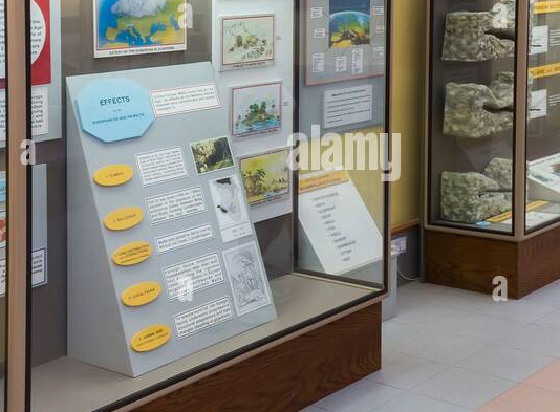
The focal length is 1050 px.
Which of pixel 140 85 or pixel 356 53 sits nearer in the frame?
pixel 140 85

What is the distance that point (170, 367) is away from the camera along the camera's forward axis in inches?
136

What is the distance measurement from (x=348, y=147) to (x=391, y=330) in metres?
0.96

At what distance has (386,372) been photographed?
170 inches

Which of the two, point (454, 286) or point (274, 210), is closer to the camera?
point (274, 210)

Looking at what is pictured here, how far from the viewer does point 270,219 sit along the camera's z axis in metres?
4.24

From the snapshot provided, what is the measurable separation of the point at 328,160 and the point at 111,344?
54.5 inches

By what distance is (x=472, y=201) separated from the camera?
5.41 meters

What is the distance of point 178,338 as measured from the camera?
11.6 ft

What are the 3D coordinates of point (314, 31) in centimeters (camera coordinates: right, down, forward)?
(14, -71, 429)

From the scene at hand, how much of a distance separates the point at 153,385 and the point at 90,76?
3.27 ft

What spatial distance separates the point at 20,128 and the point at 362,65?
1893mm

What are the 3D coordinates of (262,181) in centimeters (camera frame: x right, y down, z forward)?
(-7, -10, 418)

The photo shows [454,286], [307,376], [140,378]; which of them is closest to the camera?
[140,378]

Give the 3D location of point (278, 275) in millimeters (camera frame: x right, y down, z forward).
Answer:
(-5, 283, 4326)

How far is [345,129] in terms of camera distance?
4.39 m

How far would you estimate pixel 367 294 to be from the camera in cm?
423

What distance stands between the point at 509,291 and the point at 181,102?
234 cm

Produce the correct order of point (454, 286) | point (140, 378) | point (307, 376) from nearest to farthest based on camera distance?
point (140, 378)
point (307, 376)
point (454, 286)

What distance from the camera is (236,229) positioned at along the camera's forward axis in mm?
3835

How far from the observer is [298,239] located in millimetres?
4383

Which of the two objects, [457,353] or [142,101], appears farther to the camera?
[457,353]

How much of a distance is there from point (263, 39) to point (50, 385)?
1593mm
